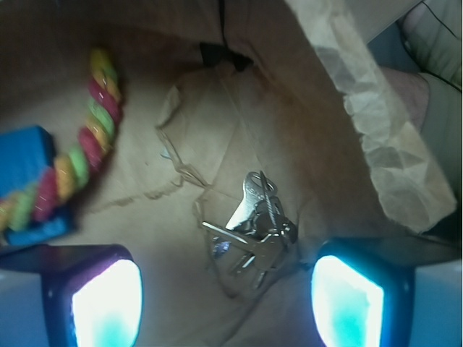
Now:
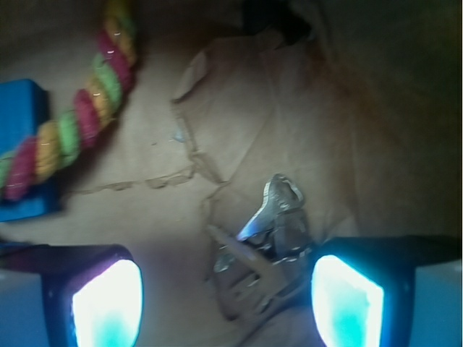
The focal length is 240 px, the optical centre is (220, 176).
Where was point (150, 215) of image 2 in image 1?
[152, 221]
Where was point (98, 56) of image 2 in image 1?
[90, 100]
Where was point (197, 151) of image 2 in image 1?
[183, 163]
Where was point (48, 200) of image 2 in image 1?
[66, 221]
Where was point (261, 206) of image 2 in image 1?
[242, 199]
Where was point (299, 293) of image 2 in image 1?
[286, 263]
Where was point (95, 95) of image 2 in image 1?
[95, 129]
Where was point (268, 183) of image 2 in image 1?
[245, 181]
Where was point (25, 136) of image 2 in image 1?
[41, 169]
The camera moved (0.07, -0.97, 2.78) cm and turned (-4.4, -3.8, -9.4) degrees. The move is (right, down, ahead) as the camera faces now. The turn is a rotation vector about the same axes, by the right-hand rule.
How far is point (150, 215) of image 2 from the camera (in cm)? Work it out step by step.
In image 1: (152, 221)
Lens distortion: small
Without the rotation = (152, 221) rotated by (4.4, 3.8, 9.4) degrees = (165, 192)
Disparity in y = 192 - 215 = -23 px
Pixels from centre = 192 - 176 = 16 px
Depth = (focal length × move down - pixels from centre × move ahead) / disparity = (240 × (-0.97) - 16 × 2.78) / (-23) = (-232.8 - 44.48) / (-23) = -277.28 / (-23) = 12.1 cm
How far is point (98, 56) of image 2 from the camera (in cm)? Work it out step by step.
In image 1: (90, 100)
Lens distortion: too large to triangulate
Estimated depth ≈ 10.5 cm
